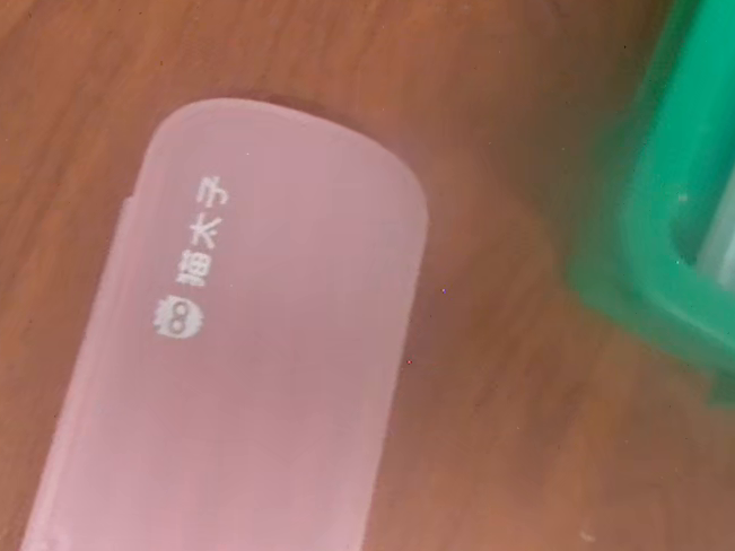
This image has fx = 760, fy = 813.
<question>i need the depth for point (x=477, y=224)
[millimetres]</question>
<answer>Around 217 millimetres.</answer>
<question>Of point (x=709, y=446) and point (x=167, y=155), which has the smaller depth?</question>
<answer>Point (x=167, y=155).</answer>
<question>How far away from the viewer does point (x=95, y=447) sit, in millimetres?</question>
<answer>Around 174 millimetres.</answer>
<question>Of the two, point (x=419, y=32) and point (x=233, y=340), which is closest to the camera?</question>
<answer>Point (x=233, y=340).</answer>
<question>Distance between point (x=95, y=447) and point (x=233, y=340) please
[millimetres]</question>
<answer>Around 38 millimetres.</answer>
